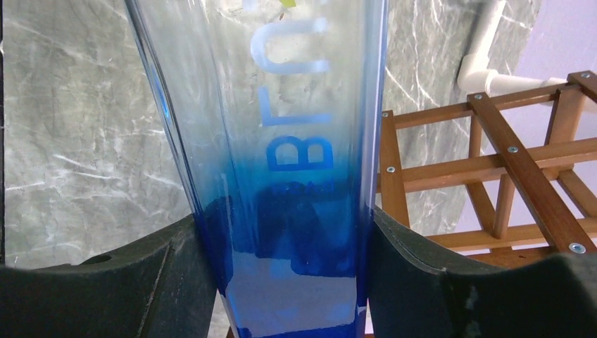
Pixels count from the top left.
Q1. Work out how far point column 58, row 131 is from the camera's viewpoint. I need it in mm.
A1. 193 millimeters.

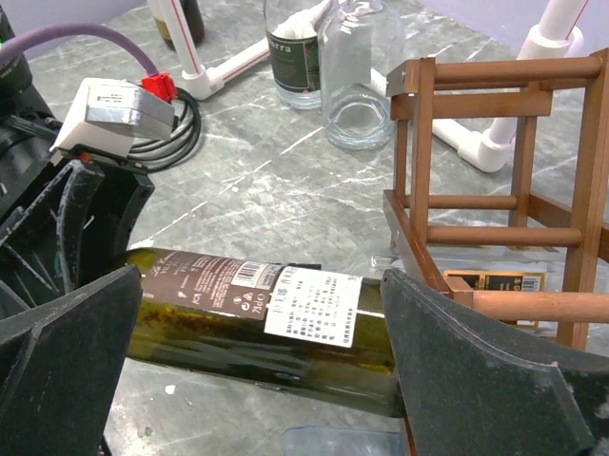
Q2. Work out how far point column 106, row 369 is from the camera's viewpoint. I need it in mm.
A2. 117 millimeters.

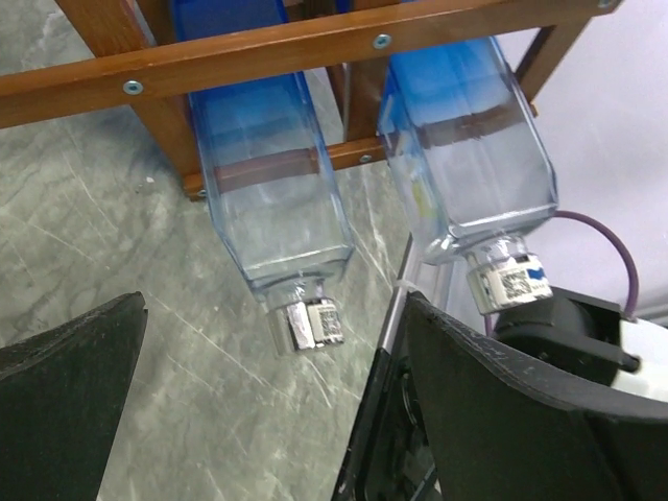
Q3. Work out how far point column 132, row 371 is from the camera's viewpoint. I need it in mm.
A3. 134 millimeters.

